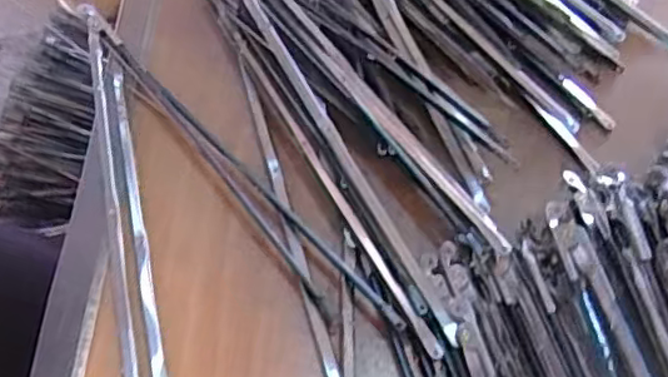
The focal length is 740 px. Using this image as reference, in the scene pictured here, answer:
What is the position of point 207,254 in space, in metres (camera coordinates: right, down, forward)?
(-0.046, 0.024, 0.266)

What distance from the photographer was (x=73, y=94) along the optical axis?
864 mm

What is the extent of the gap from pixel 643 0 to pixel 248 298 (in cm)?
22.5

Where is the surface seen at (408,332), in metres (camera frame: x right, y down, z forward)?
(0.024, 0.048, 0.247)

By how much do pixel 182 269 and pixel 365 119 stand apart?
9.0cm

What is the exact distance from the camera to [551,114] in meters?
0.30

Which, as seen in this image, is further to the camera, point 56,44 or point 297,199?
point 56,44

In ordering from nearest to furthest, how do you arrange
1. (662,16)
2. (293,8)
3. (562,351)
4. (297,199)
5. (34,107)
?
(562,351) → (297,199) → (293,8) → (662,16) → (34,107)

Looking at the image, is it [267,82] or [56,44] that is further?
[56,44]

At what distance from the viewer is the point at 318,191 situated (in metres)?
0.28

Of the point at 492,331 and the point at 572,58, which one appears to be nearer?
the point at 492,331

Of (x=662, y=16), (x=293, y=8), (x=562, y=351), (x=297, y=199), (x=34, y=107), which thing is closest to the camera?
(x=562, y=351)

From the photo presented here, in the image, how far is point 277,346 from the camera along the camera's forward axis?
0.25 metres

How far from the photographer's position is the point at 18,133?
0.85 metres

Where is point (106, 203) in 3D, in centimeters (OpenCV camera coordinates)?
(-8.3, 0.6, 26.7)

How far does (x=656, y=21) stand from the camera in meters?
0.34

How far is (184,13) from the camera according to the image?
0.33m

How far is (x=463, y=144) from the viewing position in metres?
0.29

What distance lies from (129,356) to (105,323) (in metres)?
0.02

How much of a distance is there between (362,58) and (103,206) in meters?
0.12

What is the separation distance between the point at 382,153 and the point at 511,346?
0.08m

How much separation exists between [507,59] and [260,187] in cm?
11.9

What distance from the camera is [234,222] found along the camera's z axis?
0.27 m
